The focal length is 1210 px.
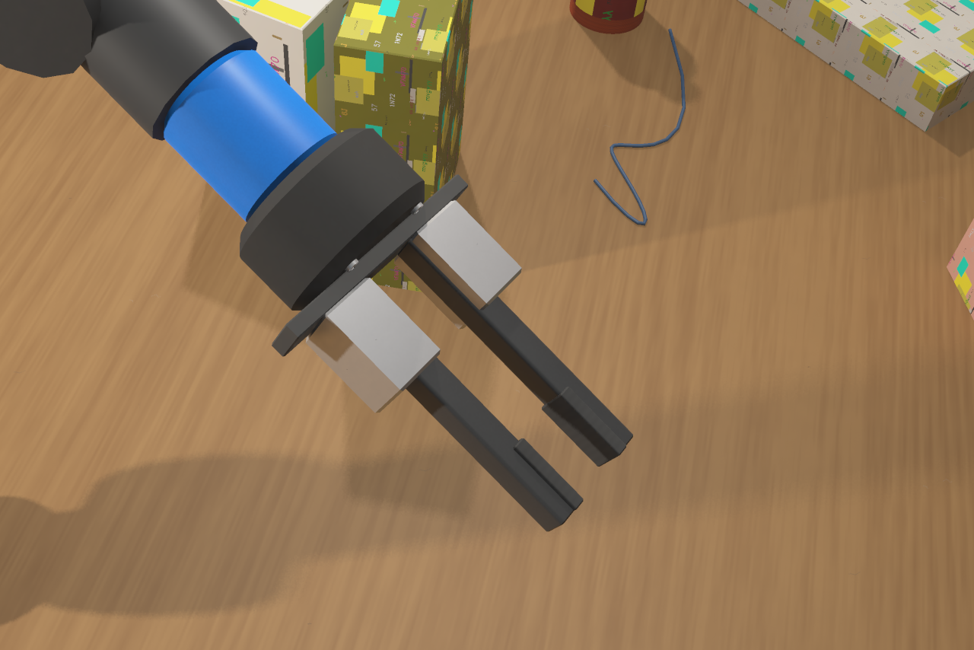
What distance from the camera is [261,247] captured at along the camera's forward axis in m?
0.389

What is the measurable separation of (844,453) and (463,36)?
38.2 centimetres

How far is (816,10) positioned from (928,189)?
0.196 meters

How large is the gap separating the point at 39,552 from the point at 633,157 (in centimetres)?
53.9

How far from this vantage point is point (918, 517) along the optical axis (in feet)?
2.580

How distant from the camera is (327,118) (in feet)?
2.880

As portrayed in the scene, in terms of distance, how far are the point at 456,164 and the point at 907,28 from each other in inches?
16.31

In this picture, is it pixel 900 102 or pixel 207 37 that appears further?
pixel 900 102

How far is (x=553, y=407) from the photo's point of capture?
421 mm

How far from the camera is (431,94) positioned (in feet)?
2.398

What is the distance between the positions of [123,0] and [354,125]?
0.375m

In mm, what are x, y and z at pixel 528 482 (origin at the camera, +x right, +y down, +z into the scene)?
(14, 52, 398)

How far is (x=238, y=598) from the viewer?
0.712m

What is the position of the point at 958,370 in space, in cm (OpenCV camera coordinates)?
(33.8, 3.2, 86.8)

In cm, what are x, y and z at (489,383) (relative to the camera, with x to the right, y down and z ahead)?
(0.2, 4.0, 82.7)

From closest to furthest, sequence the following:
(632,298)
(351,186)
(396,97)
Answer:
(351,186) < (396,97) < (632,298)

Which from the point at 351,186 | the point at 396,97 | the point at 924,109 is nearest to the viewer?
the point at 351,186

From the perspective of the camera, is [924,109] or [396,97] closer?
[396,97]

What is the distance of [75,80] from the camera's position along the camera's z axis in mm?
986

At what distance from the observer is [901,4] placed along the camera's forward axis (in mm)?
1061

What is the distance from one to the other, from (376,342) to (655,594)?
407 millimetres

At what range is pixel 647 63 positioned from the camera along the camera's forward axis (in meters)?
1.060

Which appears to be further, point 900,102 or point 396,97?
point 900,102
